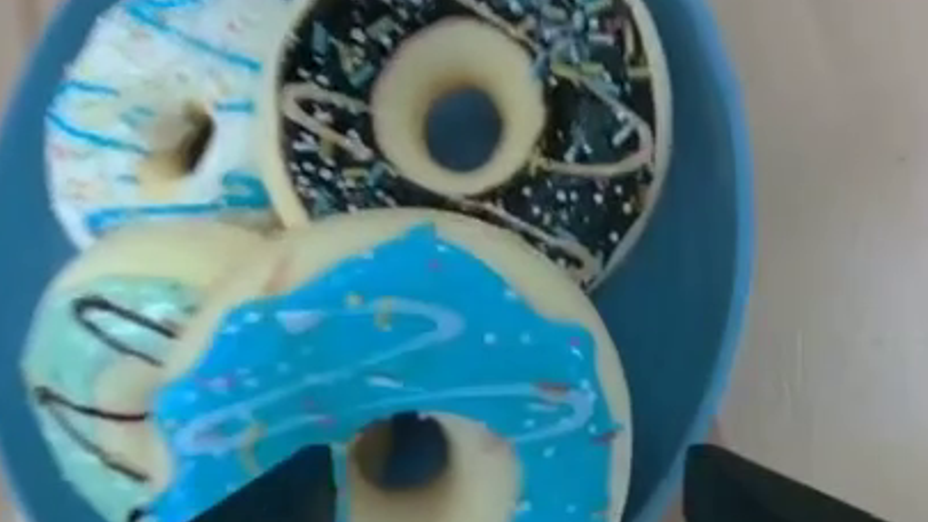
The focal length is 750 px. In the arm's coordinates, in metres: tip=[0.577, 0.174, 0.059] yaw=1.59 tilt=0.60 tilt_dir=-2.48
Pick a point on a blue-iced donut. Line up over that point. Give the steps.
Blue-iced donut: at (390, 445)
Where the gripper would land: (519, 471)
Error right in the picture ≈ -0.022 m
Error up in the picture ≈ 0.003 m
Picture right, in the arm's axes = (cos(yaw), sin(yaw)) = (cos(1.59), sin(1.59)) = (-0.019, 1.000)
Picture up, in the arm's axes = (-sin(yaw), cos(yaw)) = (-1.000, -0.019)
Move = error right * picture right + error up * picture up = -0.022 * (-0.019, 1.000) + 0.003 * (-1.000, -0.019) = (-0.003, -0.022) m
Target = tip + move = (0.577, 0.174) + (-0.003, -0.022) = (0.574, 0.152) m
Distance to move = sqrt((-0.003)^2 + (-0.022)^2) = 0.022 m
Lined up before the move (within 0.02 m)? 0.022 >= 0.02, so no
